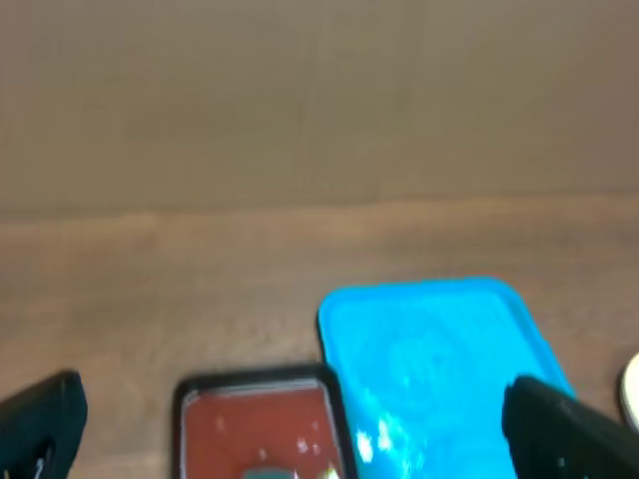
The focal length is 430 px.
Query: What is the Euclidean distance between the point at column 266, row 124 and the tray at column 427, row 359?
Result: around 39.1 cm
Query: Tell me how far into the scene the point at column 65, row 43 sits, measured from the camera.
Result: around 48.0 cm
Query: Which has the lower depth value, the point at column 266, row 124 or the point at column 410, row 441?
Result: the point at column 410, row 441
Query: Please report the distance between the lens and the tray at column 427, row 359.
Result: around 57.5 cm
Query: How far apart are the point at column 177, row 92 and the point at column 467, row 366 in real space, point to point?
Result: around 52.2 cm
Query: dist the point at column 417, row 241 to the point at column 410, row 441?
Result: around 32.3 cm
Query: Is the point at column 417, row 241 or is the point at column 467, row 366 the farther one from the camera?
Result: the point at column 417, row 241
